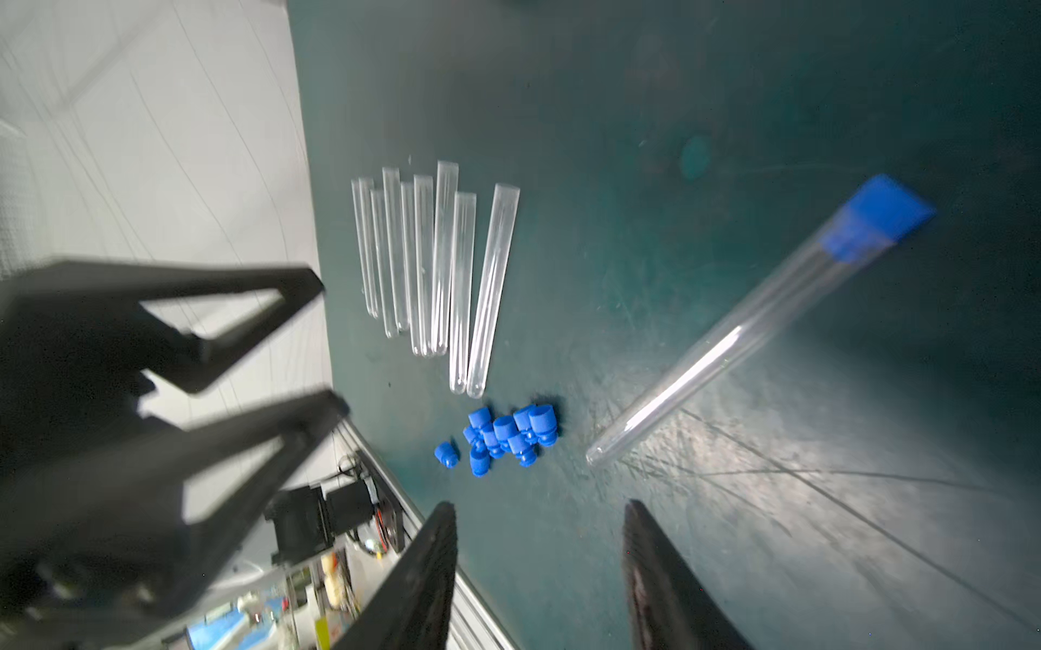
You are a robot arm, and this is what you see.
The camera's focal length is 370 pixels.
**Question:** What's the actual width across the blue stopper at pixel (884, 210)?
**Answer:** 16 mm

